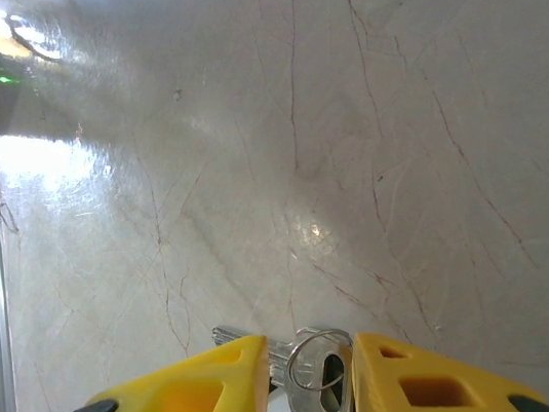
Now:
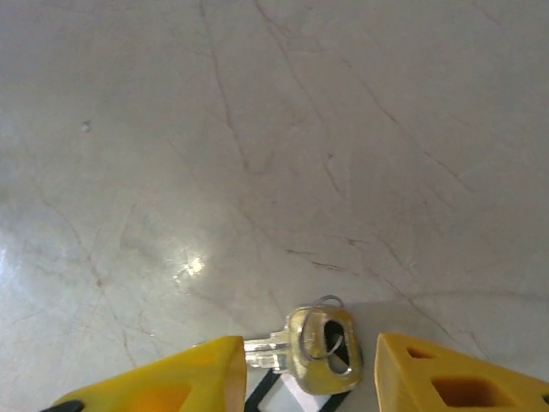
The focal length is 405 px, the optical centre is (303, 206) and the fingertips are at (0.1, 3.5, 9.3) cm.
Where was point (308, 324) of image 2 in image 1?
[307, 348]
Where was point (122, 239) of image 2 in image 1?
[183, 208]
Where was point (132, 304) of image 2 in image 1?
[179, 269]
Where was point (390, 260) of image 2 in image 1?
[415, 314]
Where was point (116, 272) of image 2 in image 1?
[173, 236]
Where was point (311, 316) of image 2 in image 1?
[313, 342]
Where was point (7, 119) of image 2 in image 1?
[126, 76]
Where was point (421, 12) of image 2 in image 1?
[534, 23]
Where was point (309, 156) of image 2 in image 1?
[359, 173]
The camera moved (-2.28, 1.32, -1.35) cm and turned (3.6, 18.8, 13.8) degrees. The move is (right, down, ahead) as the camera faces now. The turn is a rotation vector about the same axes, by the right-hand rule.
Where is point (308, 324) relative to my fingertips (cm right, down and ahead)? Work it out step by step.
Match in image 1: (307, 348)
Lens distortion: small
Without the rotation = (307, 348) rotated by (-3.6, -18.8, -13.8) degrees = (210, 395)
Disparity in x = 210 - 308 = -98 px
Pixels from centre = 210 - 303 = -93 px
Depth = (focal length · move right - pixels from centre · move ahead) / disparity = (405 · (-2.28) - (-93) · (-1.35)) / (-98) = (-923.4 - 125.55) / (-98) = -1048.95 / (-98) = 10.7 cm
Right of the camera = (x - centre x) · depth / focal length = (308 - 303) · 10.7 / 405 = 0.1 cm
Down from the camera = (y - centre y) · depth / focal length = (324 - 206) · 10.7 / 405 = 3.1 cm
From the fingertips = (right, down, depth) - fingertips = (0.1, 3.1, 10.7) - (0.1, 3.5, 9.3) = (0.0, -0.4, 1.4) cm
Would the fingertips close on that exact spot? maybe
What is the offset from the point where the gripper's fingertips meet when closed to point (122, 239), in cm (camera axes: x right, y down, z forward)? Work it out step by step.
Match in image 1: (183, 208)
Lens distortion: small
Without the rotation = (183, 208) rotated by (-3.6, -18.8, -13.8) degrees = (25, 288)
Disparity in x = 25 - 122 = -97 px
Pixels from centre = 25 - 303 = -278 px
Depth = (focal length · move right - pixels from centre · move ahead) / disparity = (405 · (-2.28) - (-278) · (-1.35)) / (-97) = (-923.4 - 375.3) / (-97) = -1298.7 / (-97) = 13.4 cm
Right of the camera = (x - centre x) · depth / focal length = (122 - 303) · 13.4 / 405 = -6.0 cm
Down from the camera = (y - centre y) · depth / focal length = (239 - 206) · 13.4 / 405 = 1.1 cm
From the fingertips = (right, down, depth) - fingertips = (-6.0, 1.1, 13.4) - (0.1, 3.5, 9.3) = (-6.1, -2.4, 4.1) cm
Would the fingertips close on that exact spot? no
